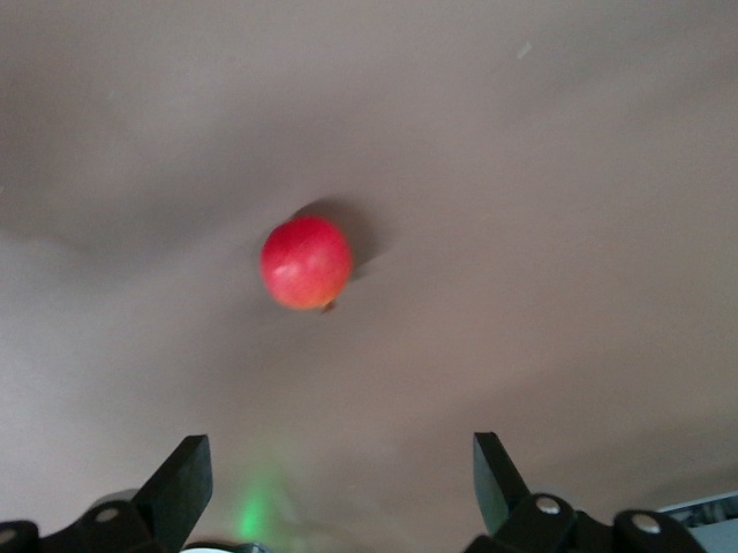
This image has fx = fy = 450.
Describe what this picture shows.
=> A round red fruit rests on a plain greyish-beige surface, with two black gripper jaws and a green glow at the bottom of the view.
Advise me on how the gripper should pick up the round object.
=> Close the jaws gently around its sides so that it is neither bruised nor allowed to roll away.
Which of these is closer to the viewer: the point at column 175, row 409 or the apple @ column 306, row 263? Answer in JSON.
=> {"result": "apple @ column 306, row 263"}
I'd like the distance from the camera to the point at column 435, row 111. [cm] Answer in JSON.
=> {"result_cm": 34.5}
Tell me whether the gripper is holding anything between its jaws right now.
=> No, it's empty.
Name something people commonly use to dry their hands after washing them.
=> A towel
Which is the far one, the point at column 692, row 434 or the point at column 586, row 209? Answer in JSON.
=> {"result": "point at column 692, row 434"}
